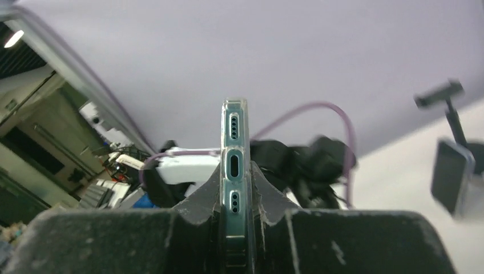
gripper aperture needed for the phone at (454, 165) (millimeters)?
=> 72
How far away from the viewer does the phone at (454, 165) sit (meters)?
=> 0.448
